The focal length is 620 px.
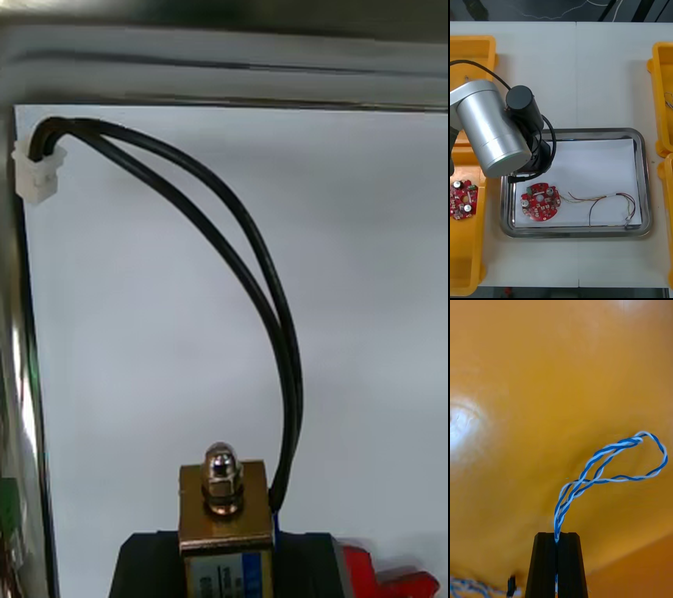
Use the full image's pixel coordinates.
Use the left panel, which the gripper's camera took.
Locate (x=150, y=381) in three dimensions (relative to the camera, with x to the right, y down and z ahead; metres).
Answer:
(-0.016, 0.018, 0.136)

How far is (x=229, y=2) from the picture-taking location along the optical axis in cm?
8.3

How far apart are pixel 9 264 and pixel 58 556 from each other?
76mm

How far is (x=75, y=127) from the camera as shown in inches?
4.46

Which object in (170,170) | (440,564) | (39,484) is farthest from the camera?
(440,564)

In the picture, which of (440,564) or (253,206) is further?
(440,564)

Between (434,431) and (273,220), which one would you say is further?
(434,431)

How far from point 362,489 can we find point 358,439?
0.049ft

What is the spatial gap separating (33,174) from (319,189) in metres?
0.056

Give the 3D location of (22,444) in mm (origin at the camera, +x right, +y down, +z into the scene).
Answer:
(-45, 32, 138)

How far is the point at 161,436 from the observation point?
0.142 meters

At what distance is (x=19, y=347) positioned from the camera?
0.424ft

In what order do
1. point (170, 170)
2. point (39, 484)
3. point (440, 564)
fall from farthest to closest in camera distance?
point (440, 564)
point (39, 484)
point (170, 170)

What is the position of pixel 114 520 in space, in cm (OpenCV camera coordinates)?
(-2.6, 5.3, 15.0)

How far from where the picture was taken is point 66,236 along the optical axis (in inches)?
4.81

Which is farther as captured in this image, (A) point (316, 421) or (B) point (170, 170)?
(A) point (316, 421)

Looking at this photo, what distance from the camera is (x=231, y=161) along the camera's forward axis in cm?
12.0

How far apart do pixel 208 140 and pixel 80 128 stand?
24 millimetres

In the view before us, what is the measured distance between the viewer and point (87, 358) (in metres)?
0.133

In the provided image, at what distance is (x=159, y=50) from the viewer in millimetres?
91

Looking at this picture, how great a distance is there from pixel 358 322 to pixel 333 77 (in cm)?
5.5

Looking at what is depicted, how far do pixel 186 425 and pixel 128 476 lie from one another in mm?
19

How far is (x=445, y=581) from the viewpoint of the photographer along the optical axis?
0.552 ft
